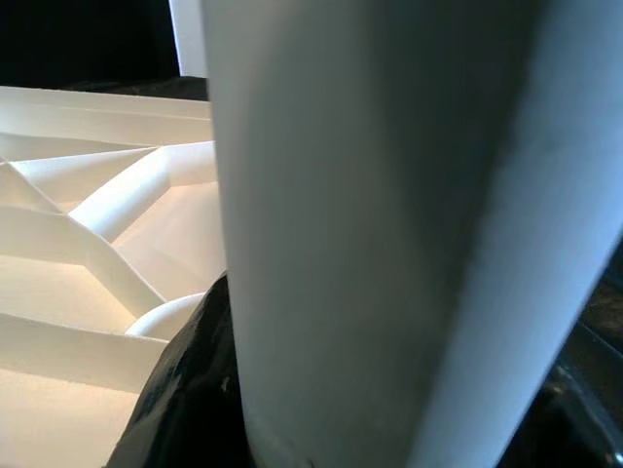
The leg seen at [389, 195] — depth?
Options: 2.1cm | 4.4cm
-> 4.4cm
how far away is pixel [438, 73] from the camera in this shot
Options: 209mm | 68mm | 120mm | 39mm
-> 39mm
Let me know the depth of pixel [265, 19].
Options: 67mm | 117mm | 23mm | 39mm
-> 39mm
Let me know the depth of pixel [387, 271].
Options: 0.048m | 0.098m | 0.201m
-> 0.048m
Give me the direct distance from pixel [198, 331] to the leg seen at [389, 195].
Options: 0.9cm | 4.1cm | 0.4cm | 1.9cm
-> 4.1cm
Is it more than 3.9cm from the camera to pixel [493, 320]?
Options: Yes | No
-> Yes
